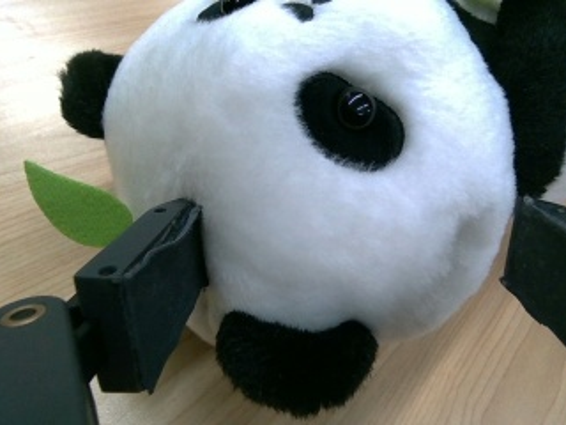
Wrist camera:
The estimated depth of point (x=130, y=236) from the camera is 7.7 centimeters.
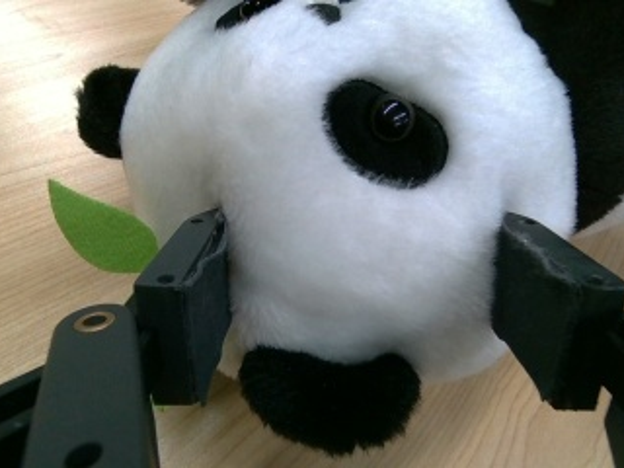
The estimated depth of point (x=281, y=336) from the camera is 8.7 centimeters.
